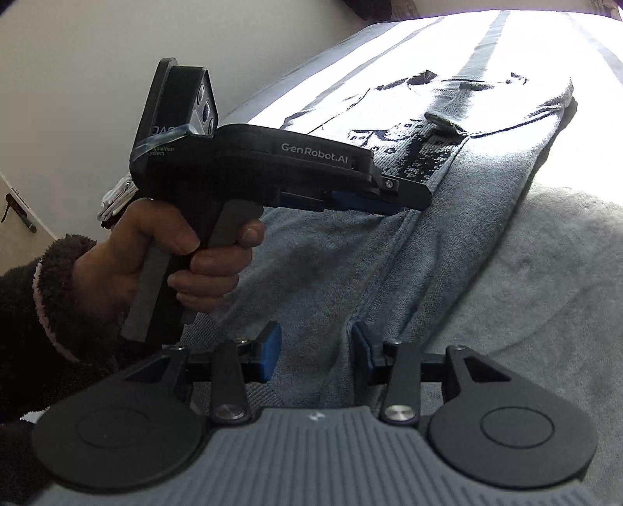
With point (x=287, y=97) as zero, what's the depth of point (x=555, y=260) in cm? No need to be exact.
Close to -63 cm.
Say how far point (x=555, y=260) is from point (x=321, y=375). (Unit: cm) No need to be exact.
They're about 16 cm apart.
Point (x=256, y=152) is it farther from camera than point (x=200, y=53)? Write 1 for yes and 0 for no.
0
